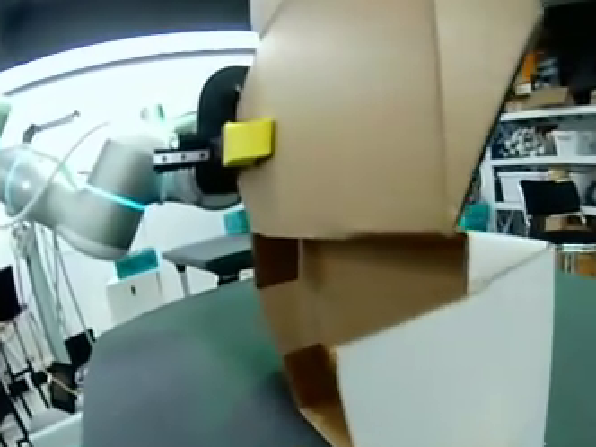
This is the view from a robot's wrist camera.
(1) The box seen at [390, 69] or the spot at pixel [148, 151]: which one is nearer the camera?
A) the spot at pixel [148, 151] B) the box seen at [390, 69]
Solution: B
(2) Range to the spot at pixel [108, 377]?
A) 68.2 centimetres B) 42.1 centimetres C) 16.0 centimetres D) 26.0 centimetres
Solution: B
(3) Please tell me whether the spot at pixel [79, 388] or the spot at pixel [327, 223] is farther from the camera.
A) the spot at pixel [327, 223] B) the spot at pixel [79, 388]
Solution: B
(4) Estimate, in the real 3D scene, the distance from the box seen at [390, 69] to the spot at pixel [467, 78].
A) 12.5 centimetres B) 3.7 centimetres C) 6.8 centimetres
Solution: B
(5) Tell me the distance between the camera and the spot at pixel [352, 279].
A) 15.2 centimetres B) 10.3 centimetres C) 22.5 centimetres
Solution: C
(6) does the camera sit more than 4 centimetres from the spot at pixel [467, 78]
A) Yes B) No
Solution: A
